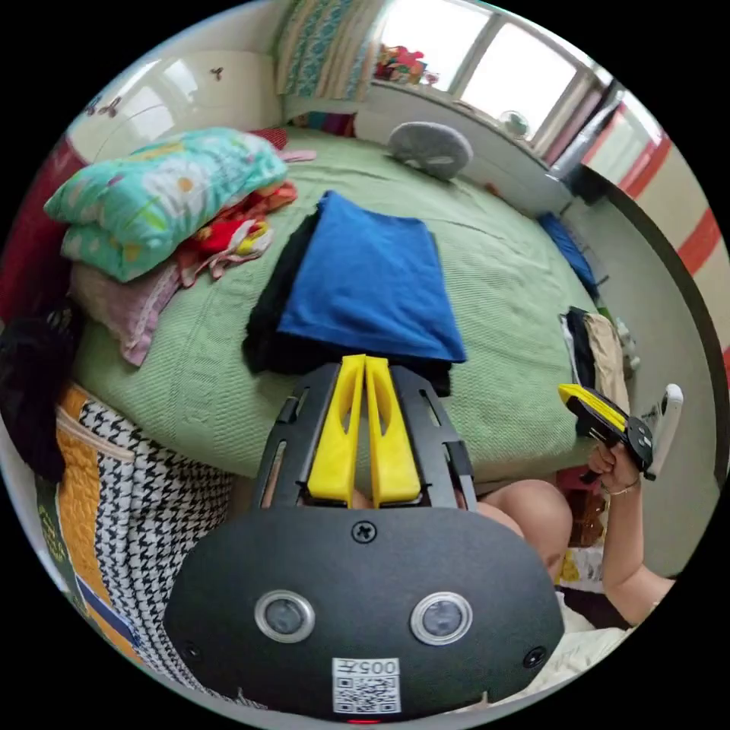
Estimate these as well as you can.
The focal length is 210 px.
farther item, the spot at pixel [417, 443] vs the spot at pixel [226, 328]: spot at pixel [226, 328]
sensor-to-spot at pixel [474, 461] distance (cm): 31.7
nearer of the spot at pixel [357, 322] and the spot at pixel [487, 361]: spot at pixel [357, 322]
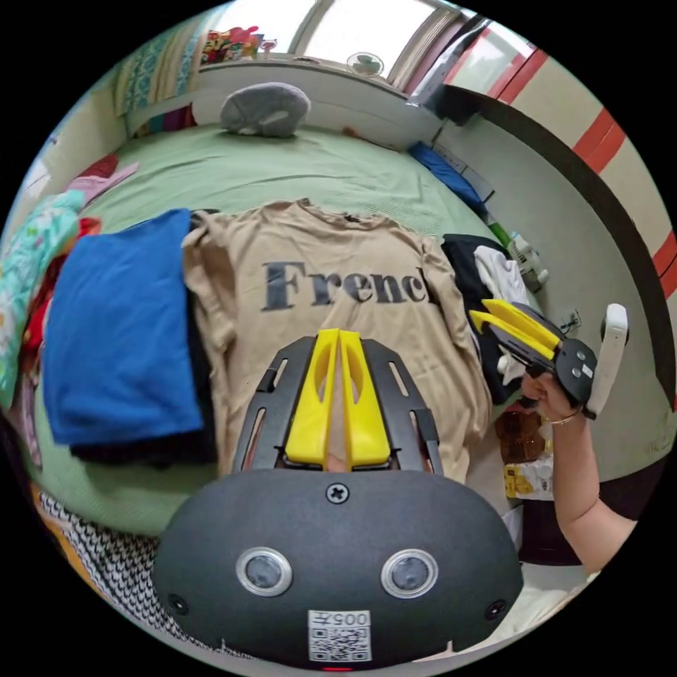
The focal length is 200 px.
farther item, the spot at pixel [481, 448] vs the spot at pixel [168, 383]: spot at pixel [481, 448]
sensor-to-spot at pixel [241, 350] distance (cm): 24.6
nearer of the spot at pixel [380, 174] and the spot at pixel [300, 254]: spot at pixel [300, 254]
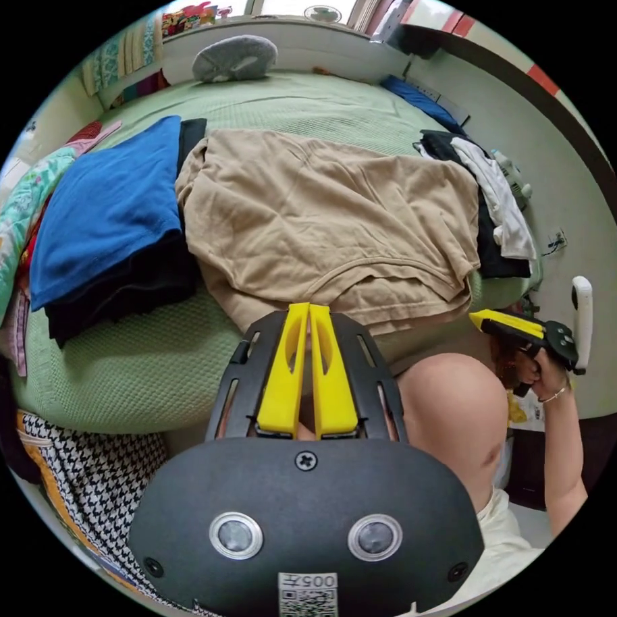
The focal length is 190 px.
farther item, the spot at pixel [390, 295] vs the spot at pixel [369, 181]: spot at pixel [369, 181]
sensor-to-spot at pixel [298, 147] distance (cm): 27.5
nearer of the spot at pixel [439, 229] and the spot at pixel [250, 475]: spot at pixel [250, 475]
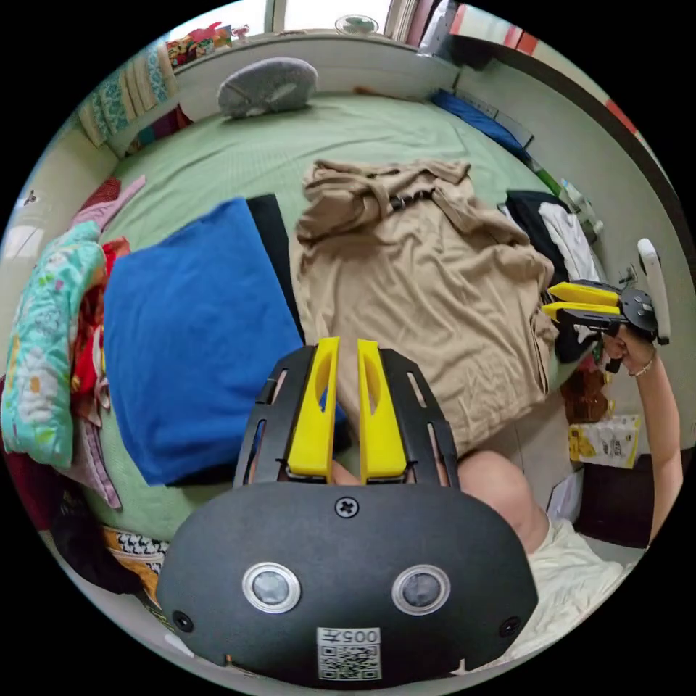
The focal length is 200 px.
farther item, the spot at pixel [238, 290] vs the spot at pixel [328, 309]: spot at pixel [328, 309]
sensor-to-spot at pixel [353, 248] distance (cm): 28.9
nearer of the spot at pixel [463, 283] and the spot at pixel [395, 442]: spot at pixel [395, 442]
